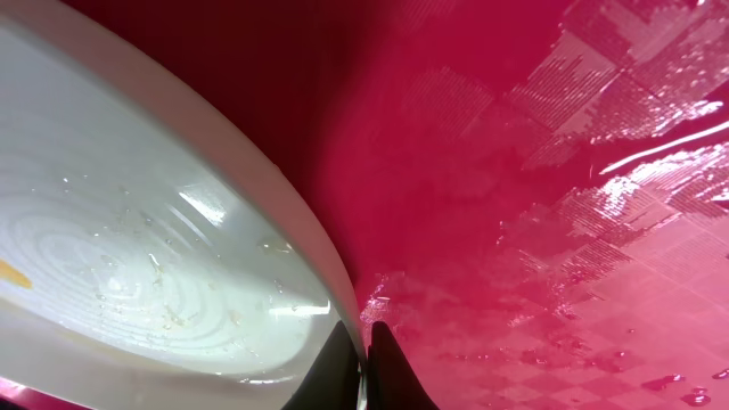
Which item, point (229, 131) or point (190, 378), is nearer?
point (229, 131)

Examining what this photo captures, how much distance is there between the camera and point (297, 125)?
0.074m

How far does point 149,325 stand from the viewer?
0.442 ft

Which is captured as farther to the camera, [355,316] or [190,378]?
[190,378]

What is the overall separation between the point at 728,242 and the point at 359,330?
0.078 meters

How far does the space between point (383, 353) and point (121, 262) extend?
84mm

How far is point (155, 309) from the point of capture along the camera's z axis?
0.125m

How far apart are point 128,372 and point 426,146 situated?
0.169 metres

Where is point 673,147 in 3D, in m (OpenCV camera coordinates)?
(0.054, -0.010, 0.063)

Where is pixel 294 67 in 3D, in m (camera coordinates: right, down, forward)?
(-0.012, -0.024, 0.066)

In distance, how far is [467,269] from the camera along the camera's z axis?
0.303ft

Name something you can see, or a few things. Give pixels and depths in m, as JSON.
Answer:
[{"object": "plate", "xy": [138, 251], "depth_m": 0.103}, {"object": "wet tray", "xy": [547, 171], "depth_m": 0.070}]

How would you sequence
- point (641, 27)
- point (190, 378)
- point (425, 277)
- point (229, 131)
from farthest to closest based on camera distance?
point (190, 378), point (425, 277), point (229, 131), point (641, 27)

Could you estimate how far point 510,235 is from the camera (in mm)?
82

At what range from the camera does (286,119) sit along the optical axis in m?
0.074

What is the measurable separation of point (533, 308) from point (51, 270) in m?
0.151

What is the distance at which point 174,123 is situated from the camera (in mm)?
68

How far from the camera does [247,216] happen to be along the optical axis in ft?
0.273
